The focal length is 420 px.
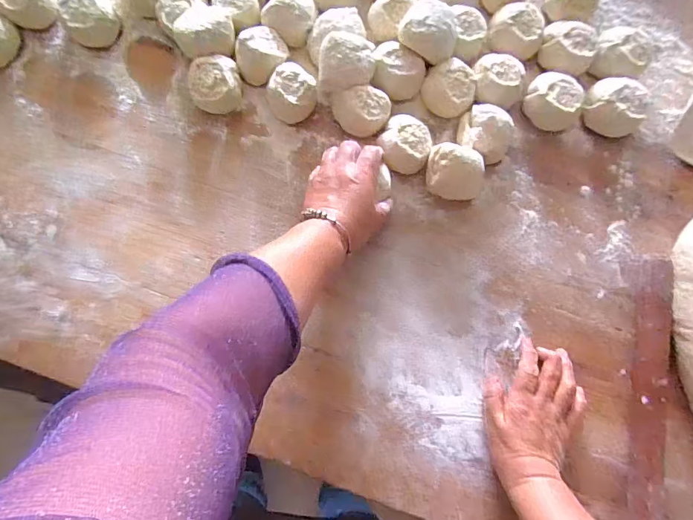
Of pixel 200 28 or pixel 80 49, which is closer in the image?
pixel 200 28

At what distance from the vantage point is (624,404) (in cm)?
49.6

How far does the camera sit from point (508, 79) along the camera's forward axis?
520mm

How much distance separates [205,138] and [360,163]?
0.721 ft

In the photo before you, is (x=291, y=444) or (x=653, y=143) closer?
(x=291, y=444)

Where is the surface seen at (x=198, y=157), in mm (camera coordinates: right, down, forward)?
(-191, -132, 543)

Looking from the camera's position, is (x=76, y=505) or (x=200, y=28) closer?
(x=76, y=505)

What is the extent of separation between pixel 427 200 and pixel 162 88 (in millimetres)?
376

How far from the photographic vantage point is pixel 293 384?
0.494 meters

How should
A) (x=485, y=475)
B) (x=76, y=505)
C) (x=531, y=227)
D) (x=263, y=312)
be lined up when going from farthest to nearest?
(x=531, y=227) → (x=485, y=475) → (x=263, y=312) → (x=76, y=505)

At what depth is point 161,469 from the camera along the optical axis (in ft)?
0.616

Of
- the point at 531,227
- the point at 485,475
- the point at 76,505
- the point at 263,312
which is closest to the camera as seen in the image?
the point at 76,505

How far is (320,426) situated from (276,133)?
36.8 centimetres

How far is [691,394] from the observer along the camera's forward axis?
48.5 cm

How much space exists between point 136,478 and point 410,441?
1.221ft

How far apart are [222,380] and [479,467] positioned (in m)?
0.353

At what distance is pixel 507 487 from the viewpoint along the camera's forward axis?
44.3 cm

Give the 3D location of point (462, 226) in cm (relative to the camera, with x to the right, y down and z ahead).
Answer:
(14.6, -4.2, 52.9)

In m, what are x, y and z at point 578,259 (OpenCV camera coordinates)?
(0.289, 0.000, 0.525)

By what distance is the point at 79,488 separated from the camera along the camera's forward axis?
16.8 centimetres

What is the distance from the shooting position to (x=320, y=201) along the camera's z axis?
0.452 m

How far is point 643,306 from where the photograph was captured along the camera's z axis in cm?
49.6

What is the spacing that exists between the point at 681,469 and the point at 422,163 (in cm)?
46.1
